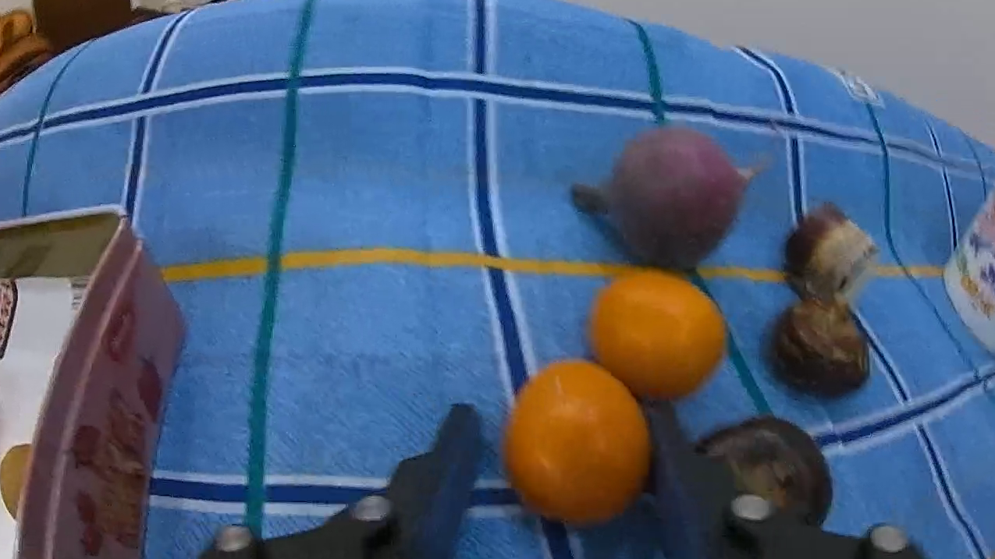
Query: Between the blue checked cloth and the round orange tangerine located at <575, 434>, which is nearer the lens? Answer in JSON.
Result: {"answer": "round orange tangerine"}
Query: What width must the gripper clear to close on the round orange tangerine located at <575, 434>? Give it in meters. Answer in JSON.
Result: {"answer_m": 0.032}
